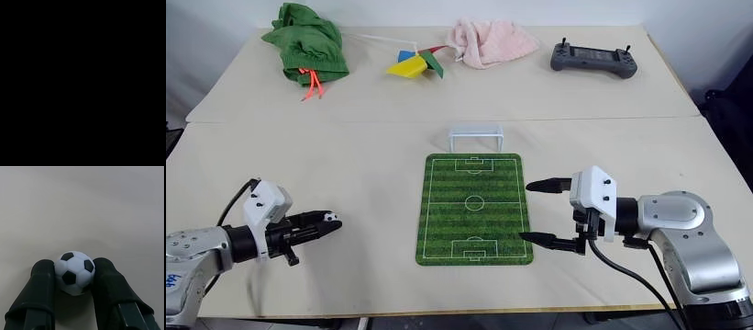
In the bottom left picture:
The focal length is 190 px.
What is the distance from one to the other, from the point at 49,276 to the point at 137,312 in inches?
1.39

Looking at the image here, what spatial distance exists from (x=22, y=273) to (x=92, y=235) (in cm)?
5.3

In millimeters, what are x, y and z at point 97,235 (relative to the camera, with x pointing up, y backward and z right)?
(8, -128, 10)

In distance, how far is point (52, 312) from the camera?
2.35 inches

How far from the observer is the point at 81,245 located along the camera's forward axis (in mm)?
122

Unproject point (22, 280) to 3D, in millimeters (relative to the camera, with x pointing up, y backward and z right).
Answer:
(-18, -103, -34)

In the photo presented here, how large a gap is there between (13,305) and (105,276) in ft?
0.121

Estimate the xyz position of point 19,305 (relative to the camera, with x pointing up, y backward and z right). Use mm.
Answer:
(-19, -60, -21)

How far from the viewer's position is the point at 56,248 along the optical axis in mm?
118

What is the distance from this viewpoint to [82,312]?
96 millimetres

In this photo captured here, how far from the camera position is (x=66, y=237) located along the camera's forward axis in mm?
123

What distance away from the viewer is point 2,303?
95 mm

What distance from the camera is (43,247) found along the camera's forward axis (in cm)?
11.6

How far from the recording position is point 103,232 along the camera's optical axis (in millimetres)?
130

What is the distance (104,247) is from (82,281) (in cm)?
4.7

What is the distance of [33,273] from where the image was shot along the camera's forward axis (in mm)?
81

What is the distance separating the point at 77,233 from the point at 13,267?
0.047m
